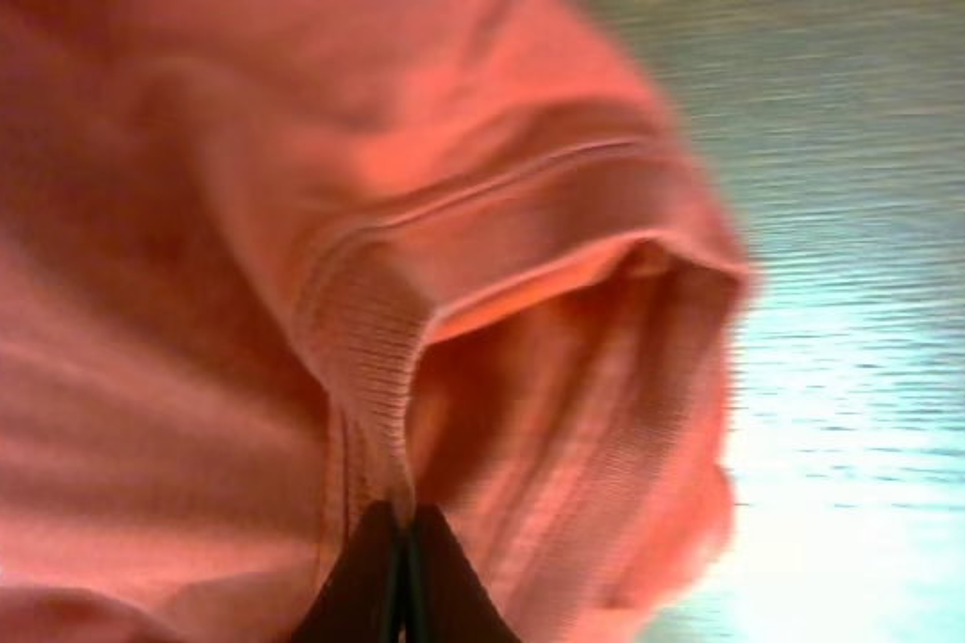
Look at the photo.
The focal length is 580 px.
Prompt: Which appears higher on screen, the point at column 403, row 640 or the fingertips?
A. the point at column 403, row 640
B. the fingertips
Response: B. the fingertips

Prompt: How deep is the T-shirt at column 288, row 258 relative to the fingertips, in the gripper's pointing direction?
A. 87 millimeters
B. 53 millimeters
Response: B. 53 millimeters

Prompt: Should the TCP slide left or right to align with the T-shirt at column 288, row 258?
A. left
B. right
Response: A. left

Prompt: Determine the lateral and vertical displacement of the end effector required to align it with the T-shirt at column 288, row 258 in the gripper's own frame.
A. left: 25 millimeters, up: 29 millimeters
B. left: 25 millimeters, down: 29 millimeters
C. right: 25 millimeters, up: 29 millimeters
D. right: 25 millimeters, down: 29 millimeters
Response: A. left: 25 millimeters, up: 29 millimeters

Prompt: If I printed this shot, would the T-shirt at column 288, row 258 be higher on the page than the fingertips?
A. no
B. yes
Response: B. yes

